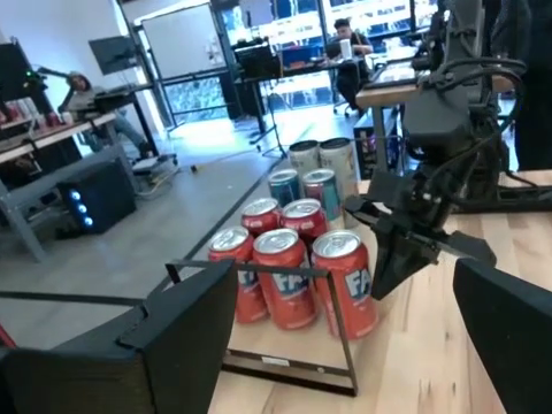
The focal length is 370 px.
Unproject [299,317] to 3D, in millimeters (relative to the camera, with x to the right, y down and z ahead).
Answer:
(31, 142, 474)

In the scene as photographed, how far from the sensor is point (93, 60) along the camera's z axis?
14.088ft

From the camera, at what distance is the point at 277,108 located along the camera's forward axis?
15.196ft

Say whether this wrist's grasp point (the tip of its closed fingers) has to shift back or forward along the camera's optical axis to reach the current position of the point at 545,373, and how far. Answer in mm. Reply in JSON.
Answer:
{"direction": "back", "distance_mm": 42}

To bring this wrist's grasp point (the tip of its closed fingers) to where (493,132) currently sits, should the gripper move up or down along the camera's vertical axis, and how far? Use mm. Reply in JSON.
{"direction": "up", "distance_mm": 103}

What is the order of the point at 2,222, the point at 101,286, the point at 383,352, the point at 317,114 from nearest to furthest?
the point at 383,352 → the point at 101,286 → the point at 2,222 → the point at 317,114

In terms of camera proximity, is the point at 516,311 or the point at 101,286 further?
the point at 101,286

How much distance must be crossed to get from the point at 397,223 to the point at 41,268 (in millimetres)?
2975

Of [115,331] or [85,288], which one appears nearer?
[115,331]

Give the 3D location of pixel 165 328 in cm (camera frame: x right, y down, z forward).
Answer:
(-1.9, 2.1, 6.7)

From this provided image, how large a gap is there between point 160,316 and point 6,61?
380.3 centimetres

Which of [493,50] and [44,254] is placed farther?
[44,254]

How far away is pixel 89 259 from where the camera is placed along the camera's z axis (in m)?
2.751

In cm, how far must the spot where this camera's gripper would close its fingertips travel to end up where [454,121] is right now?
30.5

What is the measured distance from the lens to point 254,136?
4799 millimetres

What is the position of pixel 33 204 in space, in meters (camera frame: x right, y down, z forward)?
(-1.885, -0.021, 3.093)

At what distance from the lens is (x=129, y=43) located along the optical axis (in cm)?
412.0

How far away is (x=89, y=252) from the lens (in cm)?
285.5

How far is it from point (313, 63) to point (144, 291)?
2874 millimetres

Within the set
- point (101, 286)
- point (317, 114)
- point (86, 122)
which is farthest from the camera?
point (317, 114)

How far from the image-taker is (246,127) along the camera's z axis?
5.103 metres

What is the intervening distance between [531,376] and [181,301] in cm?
7.3

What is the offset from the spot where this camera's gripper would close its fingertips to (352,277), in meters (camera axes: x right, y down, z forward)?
(0.065, 0.059, 0.301)

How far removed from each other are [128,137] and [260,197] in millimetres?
1867

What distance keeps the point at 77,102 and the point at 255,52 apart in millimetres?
1833

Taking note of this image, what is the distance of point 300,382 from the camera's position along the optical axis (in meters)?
0.474

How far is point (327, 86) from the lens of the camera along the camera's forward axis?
438.0cm
